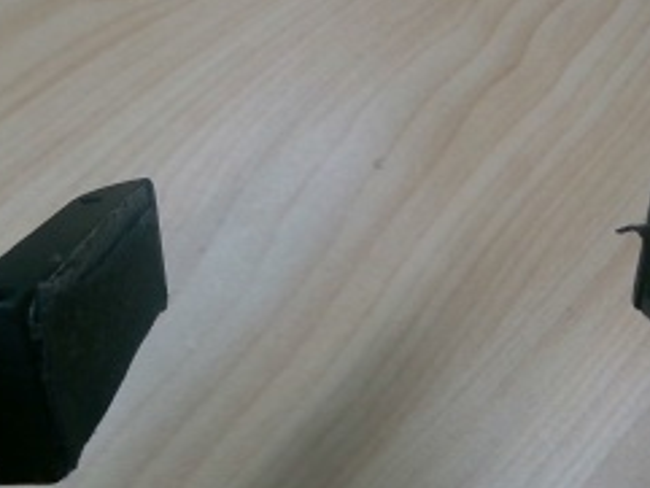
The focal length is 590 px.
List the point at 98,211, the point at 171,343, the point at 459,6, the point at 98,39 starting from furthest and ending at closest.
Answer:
the point at 459,6 > the point at 98,39 > the point at 171,343 > the point at 98,211

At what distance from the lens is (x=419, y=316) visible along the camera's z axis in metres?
0.17

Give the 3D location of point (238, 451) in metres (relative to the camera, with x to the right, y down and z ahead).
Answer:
(-0.022, 0.054, 0.155)

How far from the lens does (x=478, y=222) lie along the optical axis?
7.42 inches

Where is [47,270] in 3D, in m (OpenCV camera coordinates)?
(-0.033, 0.003, 0.072)

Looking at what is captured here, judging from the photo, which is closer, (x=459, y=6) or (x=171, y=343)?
(x=171, y=343)

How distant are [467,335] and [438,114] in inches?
3.19

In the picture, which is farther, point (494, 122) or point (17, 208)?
point (494, 122)

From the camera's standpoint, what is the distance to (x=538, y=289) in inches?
7.08

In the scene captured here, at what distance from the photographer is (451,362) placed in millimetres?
169

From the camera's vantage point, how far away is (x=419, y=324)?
0.17 meters

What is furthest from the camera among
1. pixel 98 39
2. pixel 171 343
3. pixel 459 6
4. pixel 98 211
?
pixel 459 6

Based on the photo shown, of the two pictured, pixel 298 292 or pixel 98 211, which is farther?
pixel 298 292

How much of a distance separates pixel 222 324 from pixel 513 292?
0.290 feet

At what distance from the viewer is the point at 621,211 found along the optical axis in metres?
0.19

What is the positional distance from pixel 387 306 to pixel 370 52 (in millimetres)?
100

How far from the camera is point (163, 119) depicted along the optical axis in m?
0.20

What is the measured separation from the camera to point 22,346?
6.7 cm

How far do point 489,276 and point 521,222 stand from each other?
0.93 inches

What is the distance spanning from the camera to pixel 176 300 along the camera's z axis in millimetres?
171

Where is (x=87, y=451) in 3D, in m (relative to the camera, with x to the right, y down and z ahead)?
(-0.059, 0.052, 0.152)

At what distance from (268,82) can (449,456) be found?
13.6 centimetres
